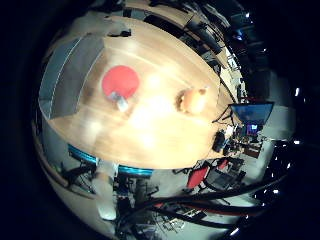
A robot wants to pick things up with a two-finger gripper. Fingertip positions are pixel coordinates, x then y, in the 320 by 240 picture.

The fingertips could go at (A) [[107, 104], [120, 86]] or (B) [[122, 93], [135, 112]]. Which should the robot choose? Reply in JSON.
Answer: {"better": "A", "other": "finger_hits_object"}

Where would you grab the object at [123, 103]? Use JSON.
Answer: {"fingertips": [[111, 106], [124, 91]]}

